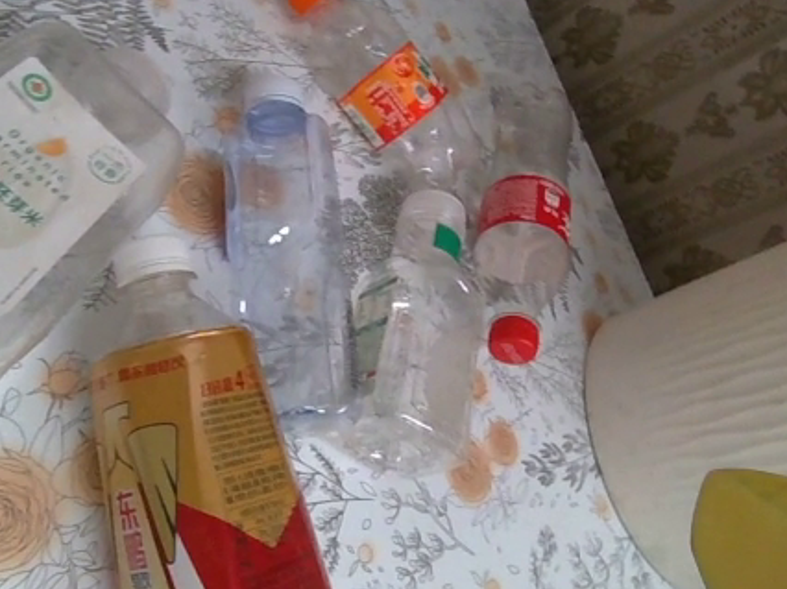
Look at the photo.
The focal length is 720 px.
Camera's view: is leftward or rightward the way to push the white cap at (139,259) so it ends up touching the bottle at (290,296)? Rightward.
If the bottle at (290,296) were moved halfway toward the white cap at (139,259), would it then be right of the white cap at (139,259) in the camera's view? Yes.
